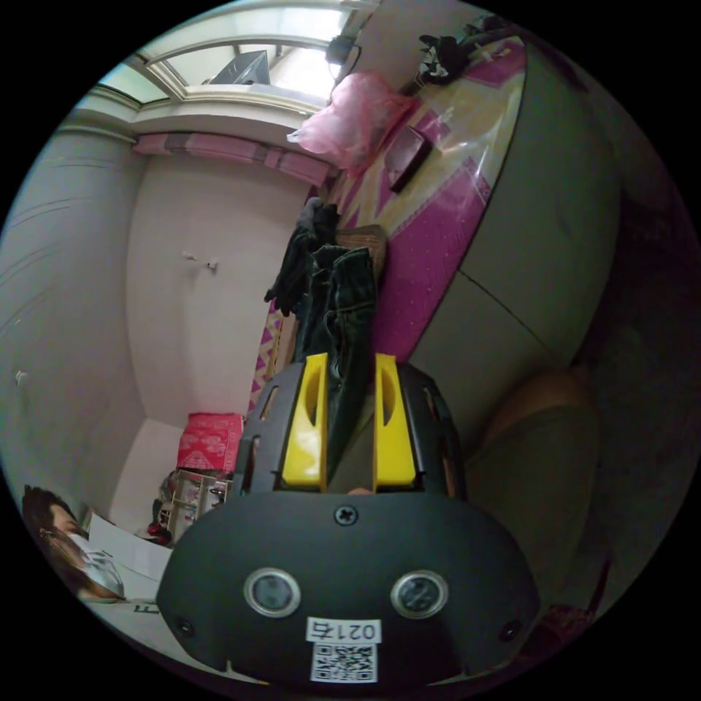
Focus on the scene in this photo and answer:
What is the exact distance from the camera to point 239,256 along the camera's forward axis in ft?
5.794

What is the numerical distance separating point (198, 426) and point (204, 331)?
148.6cm

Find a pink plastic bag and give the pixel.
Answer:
(355, 117)

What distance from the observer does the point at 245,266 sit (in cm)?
183.1

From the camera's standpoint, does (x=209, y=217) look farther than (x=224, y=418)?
No

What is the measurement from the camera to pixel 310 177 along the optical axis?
1.285 metres

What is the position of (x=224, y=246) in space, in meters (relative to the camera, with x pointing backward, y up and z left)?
(-1.679, 1.101, 1.282)

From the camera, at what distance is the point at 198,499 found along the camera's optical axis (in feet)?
6.262

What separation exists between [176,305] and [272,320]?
3.973 feet

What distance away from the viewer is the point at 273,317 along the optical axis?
2.127 m

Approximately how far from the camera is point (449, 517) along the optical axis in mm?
42

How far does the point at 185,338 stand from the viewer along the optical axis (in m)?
2.046

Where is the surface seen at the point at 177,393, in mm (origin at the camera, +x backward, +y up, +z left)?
(-2364, -560, 2550)

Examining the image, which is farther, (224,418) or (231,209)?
(224,418)

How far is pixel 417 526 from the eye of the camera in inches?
1.58

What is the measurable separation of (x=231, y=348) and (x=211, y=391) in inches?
32.06

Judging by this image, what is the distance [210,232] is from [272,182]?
0.788 meters
